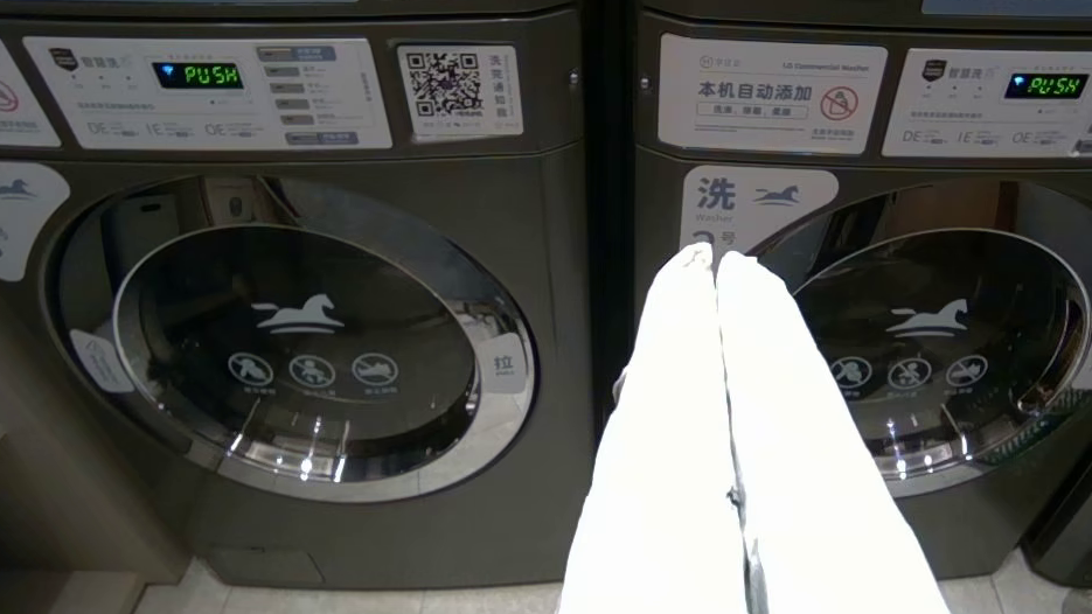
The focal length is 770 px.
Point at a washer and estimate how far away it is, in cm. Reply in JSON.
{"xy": [287, 256], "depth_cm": 80.9}
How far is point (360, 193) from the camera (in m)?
0.741
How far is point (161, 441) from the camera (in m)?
1.002
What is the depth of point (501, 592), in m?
1.310
